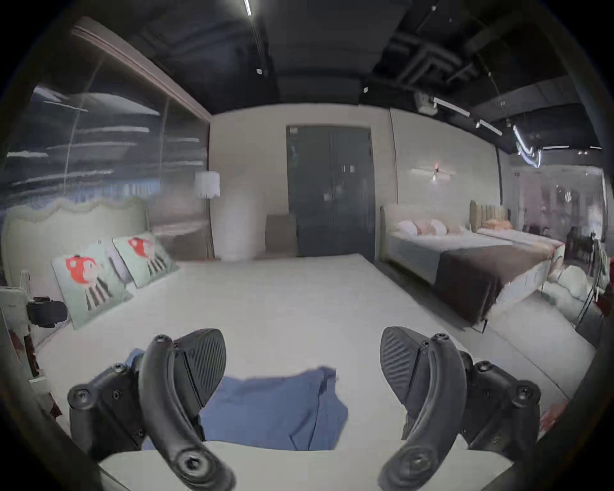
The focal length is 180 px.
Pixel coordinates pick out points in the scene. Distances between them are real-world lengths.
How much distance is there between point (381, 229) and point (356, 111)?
84.76 inches

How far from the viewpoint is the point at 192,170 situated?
7.291ft

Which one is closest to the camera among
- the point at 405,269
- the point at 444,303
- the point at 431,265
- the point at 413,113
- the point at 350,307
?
the point at 350,307

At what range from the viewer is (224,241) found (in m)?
2.859

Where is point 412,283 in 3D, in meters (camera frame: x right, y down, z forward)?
(1.295, 0.453, 1.970)

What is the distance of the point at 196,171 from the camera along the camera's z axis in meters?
2.338

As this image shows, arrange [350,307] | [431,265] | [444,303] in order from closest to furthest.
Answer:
[350,307], [444,303], [431,265]

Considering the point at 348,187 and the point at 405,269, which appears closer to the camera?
the point at 405,269

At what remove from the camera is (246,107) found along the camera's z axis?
8.126ft

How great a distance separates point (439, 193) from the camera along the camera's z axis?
284.6 cm

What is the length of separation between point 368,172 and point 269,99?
2.181 metres

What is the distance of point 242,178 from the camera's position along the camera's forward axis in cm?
272.2

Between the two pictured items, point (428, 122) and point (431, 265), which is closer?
point (431, 265)

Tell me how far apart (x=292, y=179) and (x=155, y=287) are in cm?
245.4

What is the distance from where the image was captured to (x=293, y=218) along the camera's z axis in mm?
2064

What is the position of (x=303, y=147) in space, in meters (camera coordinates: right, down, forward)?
(-0.050, -1.619, 2.682)

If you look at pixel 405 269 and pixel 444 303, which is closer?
pixel 444 303

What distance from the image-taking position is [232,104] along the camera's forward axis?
2.443 meters

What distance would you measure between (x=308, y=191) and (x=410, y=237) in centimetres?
169.7

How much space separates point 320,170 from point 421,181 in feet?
6.214

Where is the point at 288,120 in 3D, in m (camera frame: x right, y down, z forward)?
(-0.315, -2.119, 2.571)

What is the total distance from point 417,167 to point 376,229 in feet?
4.771

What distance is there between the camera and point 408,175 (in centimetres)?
277.6
